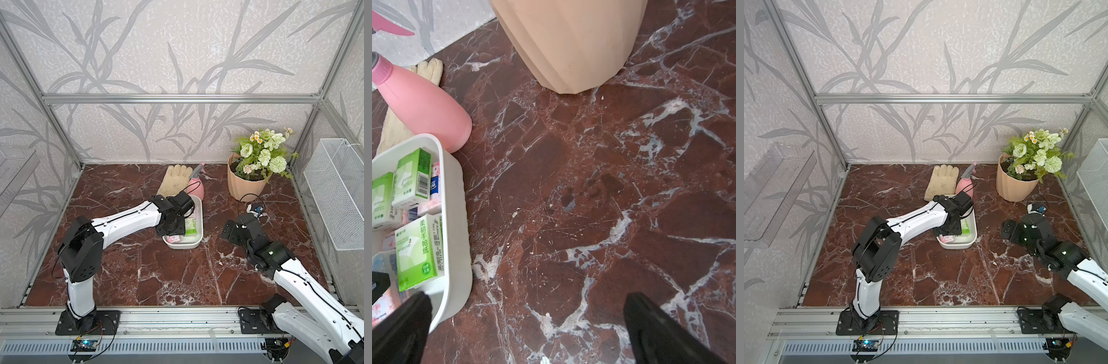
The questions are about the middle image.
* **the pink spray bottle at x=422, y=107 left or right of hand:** Left
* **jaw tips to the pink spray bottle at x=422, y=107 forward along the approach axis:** 9 inches
